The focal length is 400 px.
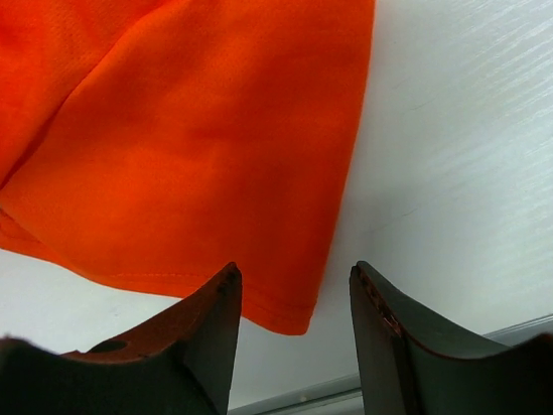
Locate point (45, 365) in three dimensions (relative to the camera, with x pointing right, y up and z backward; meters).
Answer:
(-0.023, -0.016, -0.041)

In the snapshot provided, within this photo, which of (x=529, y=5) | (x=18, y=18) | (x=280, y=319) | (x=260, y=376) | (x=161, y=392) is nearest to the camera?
(x=161, y=392)

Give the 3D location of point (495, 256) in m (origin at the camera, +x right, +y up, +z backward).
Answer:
(0.080, -0.018, -0.140)

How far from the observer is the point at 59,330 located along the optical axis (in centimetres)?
22.3

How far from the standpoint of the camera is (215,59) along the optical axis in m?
0.127

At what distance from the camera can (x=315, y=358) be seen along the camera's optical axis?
184 millimetres

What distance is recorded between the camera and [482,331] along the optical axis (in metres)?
0.155

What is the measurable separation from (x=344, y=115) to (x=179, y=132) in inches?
2.33

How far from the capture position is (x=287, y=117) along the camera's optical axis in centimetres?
13.3

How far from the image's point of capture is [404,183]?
13.7 centimetres

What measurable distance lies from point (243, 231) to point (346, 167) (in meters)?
0.049

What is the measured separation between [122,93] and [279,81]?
0.179 ft

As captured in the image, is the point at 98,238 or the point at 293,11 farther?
the point at 98,238

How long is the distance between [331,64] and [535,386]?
105 mm

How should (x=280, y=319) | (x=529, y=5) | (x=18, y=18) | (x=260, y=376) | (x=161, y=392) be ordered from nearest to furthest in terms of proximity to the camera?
(x=161, y=392), (x=529, y=5), (x=18, y=18), (x=280, y=319), (x=260, y=376)

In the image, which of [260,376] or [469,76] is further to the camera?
[260,376]

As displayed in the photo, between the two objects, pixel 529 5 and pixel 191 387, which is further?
pixel 529 5

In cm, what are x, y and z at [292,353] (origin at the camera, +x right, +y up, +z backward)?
(0.8, -6.9, -18.6)

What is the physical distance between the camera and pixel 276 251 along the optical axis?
6.23 inches

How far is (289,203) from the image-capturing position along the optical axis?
0.485 feet

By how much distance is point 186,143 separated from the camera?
5.75 inches

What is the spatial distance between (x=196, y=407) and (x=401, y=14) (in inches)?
4.59
